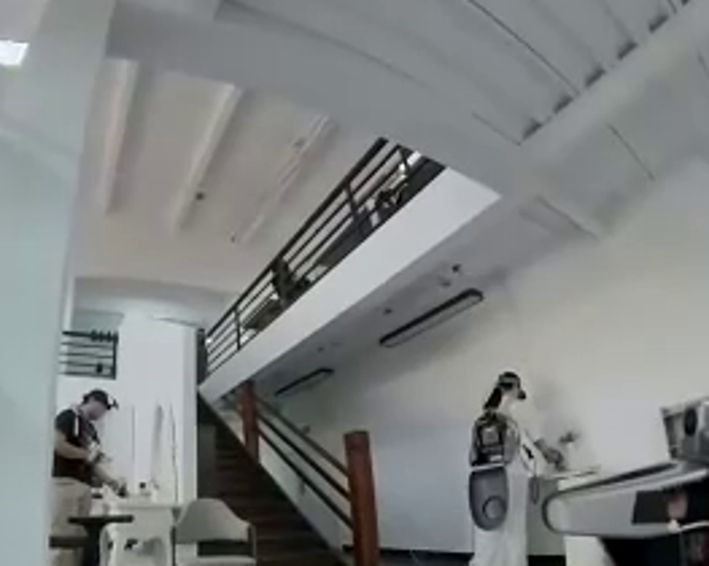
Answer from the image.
The spot at (389, 384) or the spot at (287, 556): which one is nearer the camera? Return JSON.
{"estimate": "spot at (287, 556)"}
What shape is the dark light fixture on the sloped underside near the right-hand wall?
A long, thin rectangle
The spot at (411, 122) and the hall at (508, 478): which of them is farther from the lens? Return JSON.
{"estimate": "hall at (508, 478)"}
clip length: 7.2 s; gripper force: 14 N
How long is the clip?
The clip is 7.2 s long.
More than 2 m between the camera and the spot at (551, 405)? Return JSON.
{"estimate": true}
Would you say the spot at (130, 14) lies more than 0.59 m from where the camera is? Return JSON.
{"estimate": true}
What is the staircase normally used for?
It is used for walking up and down between floors.
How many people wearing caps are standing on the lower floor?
Two people wearing caps are standing there.
